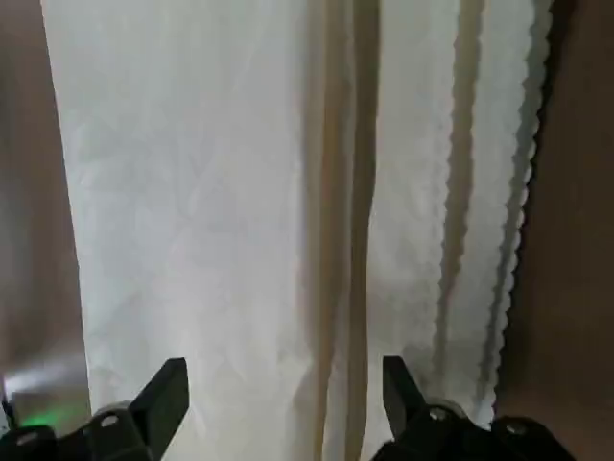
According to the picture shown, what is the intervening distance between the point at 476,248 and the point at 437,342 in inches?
1.52

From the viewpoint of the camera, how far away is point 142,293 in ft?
0.98

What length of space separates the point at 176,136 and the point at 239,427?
7.39 inches

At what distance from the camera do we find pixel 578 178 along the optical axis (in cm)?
10.4

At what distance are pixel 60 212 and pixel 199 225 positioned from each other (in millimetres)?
279

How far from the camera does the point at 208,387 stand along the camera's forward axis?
250 mm

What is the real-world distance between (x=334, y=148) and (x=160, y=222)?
0.525 feet

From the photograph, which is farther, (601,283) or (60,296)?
(60,296)

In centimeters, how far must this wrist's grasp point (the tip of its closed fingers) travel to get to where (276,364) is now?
4.7

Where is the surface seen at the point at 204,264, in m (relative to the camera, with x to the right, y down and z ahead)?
(-0.065, 0.020, 0.233)

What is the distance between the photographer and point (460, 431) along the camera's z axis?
92 mm

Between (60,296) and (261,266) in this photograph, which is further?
(60,296)

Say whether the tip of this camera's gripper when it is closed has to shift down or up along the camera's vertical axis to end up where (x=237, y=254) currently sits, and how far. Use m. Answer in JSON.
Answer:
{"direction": "up", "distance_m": 0.042}

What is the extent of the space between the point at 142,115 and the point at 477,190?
0.764 feet

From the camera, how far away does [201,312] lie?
243 millimetres

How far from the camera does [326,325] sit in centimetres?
17.2

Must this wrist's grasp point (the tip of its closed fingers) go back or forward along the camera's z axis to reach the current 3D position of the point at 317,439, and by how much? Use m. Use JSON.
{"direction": "forward", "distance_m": 0.029}

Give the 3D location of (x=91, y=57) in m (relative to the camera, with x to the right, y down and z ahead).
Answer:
(-0.178, -0.144, 0.303)

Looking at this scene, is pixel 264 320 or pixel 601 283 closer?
pixel 601 283

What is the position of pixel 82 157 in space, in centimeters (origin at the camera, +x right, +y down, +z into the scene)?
(-20.4, -6.7, 33.4)

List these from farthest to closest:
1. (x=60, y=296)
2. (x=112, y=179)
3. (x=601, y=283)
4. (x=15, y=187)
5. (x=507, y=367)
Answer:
1. (x=15, y=187)
2. (x=60, y=296)
3. (x=112, y=179)
4. (x=507, y=367)
5. (x=601, y=283)

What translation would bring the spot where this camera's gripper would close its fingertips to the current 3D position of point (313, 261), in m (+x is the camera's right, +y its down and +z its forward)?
(0.011, -0.041, 0.017)

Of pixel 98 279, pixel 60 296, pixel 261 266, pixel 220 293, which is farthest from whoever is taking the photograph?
pixel 60 296

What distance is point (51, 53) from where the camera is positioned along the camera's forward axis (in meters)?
0.35

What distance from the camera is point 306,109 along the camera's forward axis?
0.16 metres

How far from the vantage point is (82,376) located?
1.465 ft

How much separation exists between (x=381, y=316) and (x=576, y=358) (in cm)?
6.5
